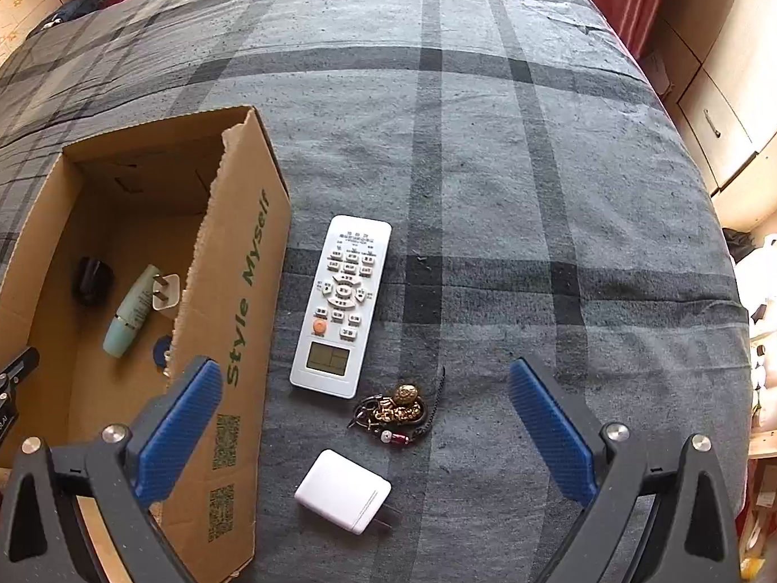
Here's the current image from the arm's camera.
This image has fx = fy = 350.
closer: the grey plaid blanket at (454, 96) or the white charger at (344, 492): white charger
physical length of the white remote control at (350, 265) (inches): 5.2
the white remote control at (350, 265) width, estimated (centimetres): 4.6
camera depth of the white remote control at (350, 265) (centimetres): 25.1
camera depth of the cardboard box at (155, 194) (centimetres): 27.8
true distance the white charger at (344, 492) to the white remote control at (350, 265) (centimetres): 15.7
